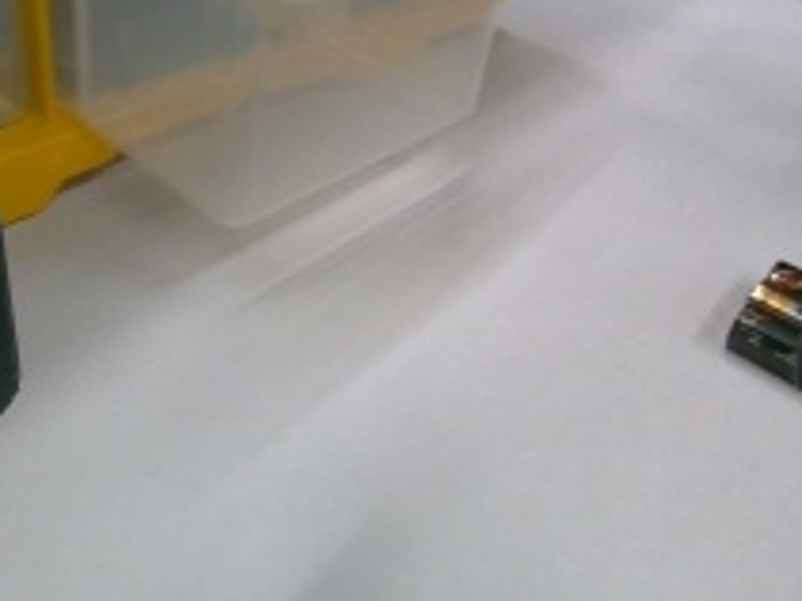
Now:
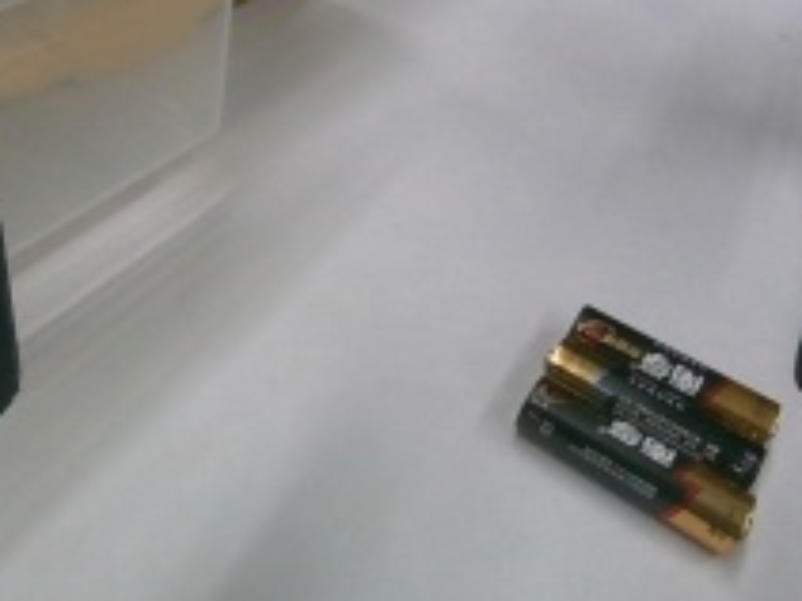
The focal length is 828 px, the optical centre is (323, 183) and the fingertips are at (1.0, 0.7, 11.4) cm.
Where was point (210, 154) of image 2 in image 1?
[448, 142]
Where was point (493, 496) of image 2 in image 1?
[713, 386]
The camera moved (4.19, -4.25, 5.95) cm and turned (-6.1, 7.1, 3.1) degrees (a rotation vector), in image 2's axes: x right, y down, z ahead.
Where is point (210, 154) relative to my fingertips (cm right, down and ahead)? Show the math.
In image 1: (448, 142)
Lens distortion: small
Corrected for the turn = (448, 142) rotated by (6.1, -7.1, -3.1) degrees = (340, 50)
Shift in x = 340 - 210 = 130 px
Pixels from centre = 340 - 323 = 17 px
Depth = (focal length · move right - pixels from centre · move ahead) / shift = (828 · 4.19 - 17 · 5.95) / 130 = (3469.32 - 101.15) / 130 = 3368.17 / 130 = 25.9 cm
Right of the camera = (x - centre x) · depth / focal length = (210 - 323) · 25.9 / 828 = -3.5 cm
Down from the camera = (y - centre y) · depth / focal length = (154 - 183) · 25.9 / 828 = -0.9 cm
From the fingertips = (right, down, depth) - fingertips = (-3.5, -0.9, 25.9) - (1.0, 0.7, 11.4) = (-4.5, -1.6, 14.5) cm
Between the fingers? no
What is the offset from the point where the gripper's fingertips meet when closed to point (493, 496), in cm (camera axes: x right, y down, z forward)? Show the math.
In image 1: (713, 386)
Lens distortion: small
Corrected for the turn = (713, 386) rotated by (6.1, -7.1, -3.1) degrees = (595, 270)
Shift in y = 270 - 496 = -226 px
Pixels from centre = 270 - 183 = 87 px
Depth = (focal length · move down - pixels from centre · move ahead) / shift = (828 · (-4.25) - 87 · 5.95) / (-226) = (-3519 - 517.65) / (-226) = -4036.65 / (-226) = 17.9 cm
Right of the camera = (x - centre x) · depth / focal length = (493 - 323) · 17.9 / 828 = 3.7 cm
Down from the camera = (y - centre y) · depth / focal length = (496 - 183) · 17.9 / 828 = 6.8 cm
From the fingertips = (right, down, depth) - fingertips = (3.7, 6.8, 17.9) - (1.0, 0.7, 11.4) = (2.7, 6.1, 6.5) cm
Between the fingers? no
